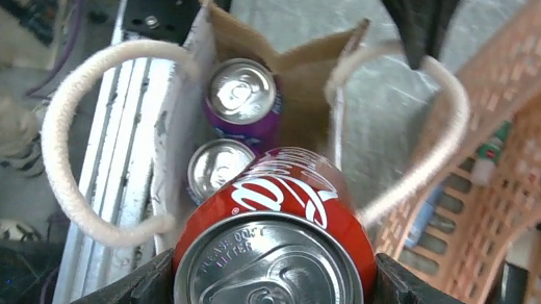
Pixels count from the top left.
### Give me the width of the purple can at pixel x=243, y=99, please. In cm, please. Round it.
Maybe 6 centimetres.

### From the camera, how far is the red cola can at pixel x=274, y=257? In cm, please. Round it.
11 centimetres.

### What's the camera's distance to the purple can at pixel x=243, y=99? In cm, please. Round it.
Roughly 32 centimetres.

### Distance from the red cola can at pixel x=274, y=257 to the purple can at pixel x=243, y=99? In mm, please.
The distance is about 232 millimetres.

